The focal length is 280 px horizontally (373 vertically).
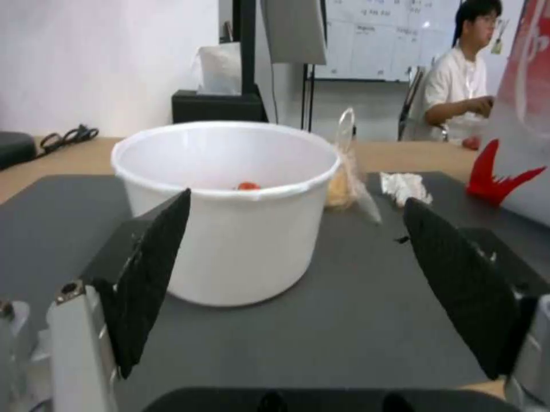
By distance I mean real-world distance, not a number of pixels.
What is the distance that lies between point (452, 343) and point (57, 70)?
0.853m

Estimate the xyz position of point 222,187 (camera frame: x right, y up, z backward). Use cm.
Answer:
(-7.1, 2.0, -37.8)

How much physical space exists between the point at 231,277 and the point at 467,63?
8.084 ft

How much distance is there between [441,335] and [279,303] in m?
0.141

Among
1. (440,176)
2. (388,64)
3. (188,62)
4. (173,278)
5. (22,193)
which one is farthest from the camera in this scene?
(388,64)

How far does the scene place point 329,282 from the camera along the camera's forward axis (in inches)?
11.25

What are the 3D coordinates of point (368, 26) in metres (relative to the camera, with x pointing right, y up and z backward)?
(0.956, 1.392, -2.842)

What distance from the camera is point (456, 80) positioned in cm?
198.8

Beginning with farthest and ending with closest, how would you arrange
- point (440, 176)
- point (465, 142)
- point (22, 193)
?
point (465, 142)
point (440, 176)
point (22, 193)

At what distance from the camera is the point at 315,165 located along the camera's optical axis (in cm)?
32.8

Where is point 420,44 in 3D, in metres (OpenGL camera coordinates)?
(1.597, 1.339, -3.026)

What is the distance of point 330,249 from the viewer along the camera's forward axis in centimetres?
33.4

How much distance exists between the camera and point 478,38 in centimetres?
195.5

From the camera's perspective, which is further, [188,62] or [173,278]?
[188,62]

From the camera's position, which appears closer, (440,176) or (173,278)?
(173,278)

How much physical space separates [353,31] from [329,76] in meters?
0.404

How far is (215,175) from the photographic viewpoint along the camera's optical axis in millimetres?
374

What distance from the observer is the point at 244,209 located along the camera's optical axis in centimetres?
20.1

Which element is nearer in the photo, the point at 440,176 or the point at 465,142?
the point at 440,176

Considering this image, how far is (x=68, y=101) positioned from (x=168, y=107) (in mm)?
233

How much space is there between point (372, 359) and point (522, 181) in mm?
378

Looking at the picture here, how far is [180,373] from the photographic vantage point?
19.6 centimetres

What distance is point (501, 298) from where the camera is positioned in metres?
0.074
